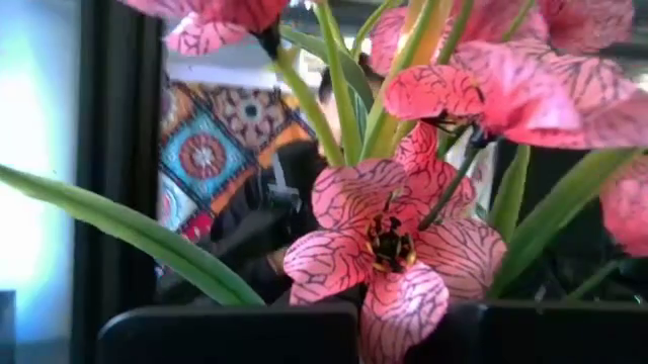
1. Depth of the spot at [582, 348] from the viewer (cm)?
3.5 cm or so.
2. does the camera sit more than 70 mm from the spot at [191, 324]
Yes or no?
no
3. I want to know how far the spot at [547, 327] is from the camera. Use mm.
Somewhere near 35 mm.
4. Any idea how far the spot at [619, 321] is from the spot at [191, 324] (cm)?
My estimate is 4.6 cm.
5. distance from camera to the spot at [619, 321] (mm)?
Roughly 35 mm.
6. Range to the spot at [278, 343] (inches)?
Maybe 1.4 in.
